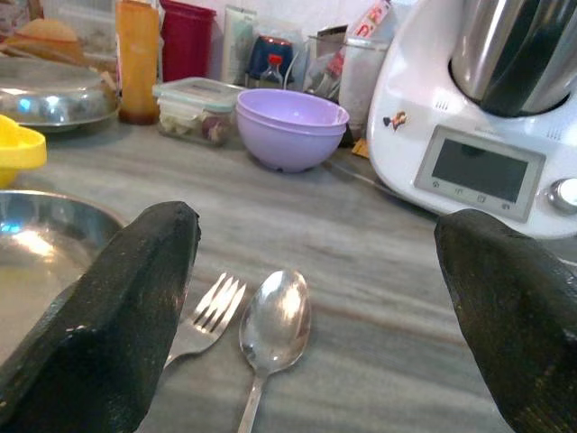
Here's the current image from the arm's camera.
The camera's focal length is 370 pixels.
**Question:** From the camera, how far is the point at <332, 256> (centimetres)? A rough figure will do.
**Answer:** 31 cm

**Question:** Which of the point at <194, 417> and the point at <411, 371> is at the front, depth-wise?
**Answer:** the point at <194, 417>

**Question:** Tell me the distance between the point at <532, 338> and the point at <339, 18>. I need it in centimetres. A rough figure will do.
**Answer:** 69 cm

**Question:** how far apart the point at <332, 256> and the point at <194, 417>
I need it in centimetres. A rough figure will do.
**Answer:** 17 cm

